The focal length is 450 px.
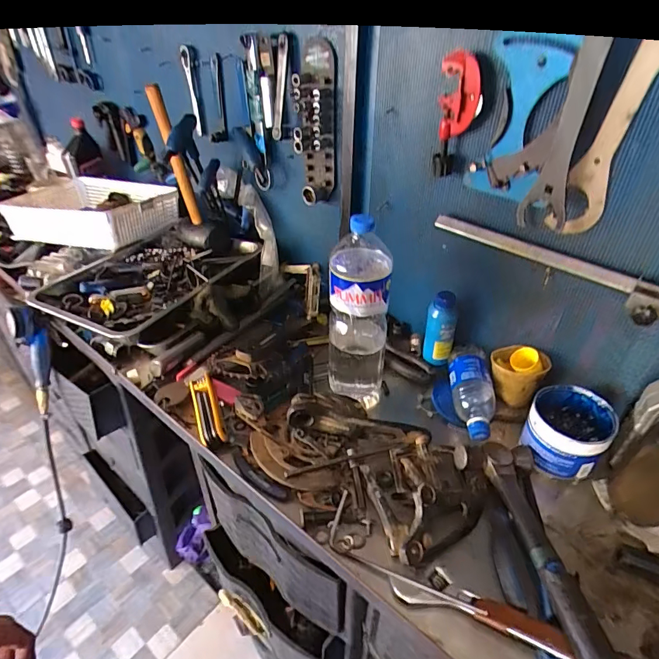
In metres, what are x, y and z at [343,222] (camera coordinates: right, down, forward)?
(0.027, -0.204, 0.852)

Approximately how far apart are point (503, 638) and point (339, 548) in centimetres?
19.3

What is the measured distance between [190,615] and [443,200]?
4.079ft

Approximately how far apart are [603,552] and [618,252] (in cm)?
37.1

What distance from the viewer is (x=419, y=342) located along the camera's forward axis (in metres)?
0.792

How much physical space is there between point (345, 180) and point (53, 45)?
0.979m

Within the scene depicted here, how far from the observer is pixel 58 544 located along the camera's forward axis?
136.4 centimetres

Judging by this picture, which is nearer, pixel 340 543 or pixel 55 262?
pixel 340 543

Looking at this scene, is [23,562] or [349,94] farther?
[23,562]

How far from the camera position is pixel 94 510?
1.448 m

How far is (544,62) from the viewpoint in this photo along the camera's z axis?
0.503 metres

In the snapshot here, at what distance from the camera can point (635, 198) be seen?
1.726ft

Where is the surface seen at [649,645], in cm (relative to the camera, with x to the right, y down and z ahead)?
(33.0, 32.5, 46.1)

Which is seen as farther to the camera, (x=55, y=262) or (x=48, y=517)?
(x=48, y=517)

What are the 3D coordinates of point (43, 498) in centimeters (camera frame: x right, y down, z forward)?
(-94.5, 55.9, 147.7)

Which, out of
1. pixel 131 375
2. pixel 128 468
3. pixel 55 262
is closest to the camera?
pixel 131 375

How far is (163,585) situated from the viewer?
1283mm

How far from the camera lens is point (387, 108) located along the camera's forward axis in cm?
65.1

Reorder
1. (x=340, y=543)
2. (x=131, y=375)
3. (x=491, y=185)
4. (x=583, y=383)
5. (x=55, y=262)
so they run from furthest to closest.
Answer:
(x=55, y=262), (x=131, y=375), (x=583, y=383), (x=491, y=185), (x=340, y=543)

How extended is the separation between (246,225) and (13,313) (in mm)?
478

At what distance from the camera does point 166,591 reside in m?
1.267

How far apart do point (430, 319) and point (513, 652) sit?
0.440 metres

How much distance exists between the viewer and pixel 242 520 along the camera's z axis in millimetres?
683
